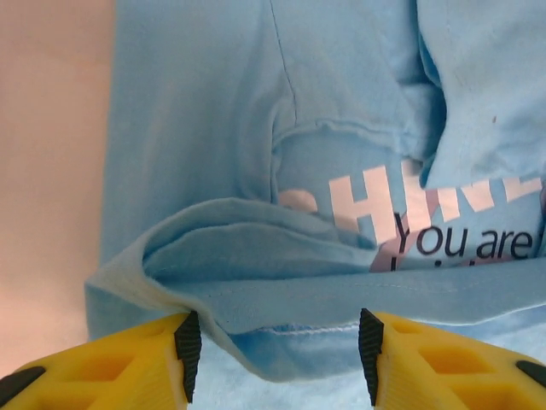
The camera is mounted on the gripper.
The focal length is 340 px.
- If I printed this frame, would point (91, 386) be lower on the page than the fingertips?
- Yes.
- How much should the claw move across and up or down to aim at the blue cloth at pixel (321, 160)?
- Right 1.7 centimetres, then up 3.1 centimetres.
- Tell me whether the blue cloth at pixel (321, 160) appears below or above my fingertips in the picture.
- Above.
